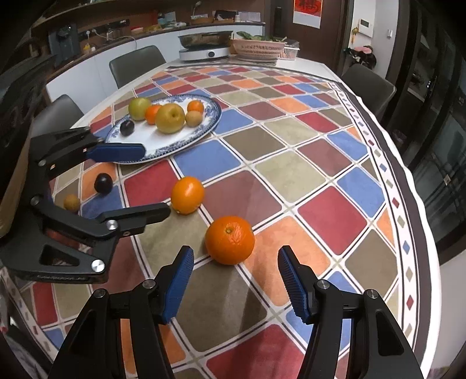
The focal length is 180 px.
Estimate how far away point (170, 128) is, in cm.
23.8
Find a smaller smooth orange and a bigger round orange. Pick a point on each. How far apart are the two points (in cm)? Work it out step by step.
Smaller smooth orange: at (187, 194), depth: about 16.0 cm
Bigger round orange: at (229, 240), depth: about 12.9 cm
Offset in the image plane: about 5.2 cm
Depth offset = 16.0 - 12.9 = 3.1 cm
Distance = sqrt(offset in the image plane^2 + depth offset^2) = sqrt(5.2^2 + 3.1^2) = 6.1 cm
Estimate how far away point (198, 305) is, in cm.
12.7
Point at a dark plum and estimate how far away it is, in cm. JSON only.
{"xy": [127, 127], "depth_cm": 25.2}
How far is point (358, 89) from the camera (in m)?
0.47
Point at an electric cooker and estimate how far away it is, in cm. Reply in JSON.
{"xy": [204, 52], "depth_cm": 56.2}
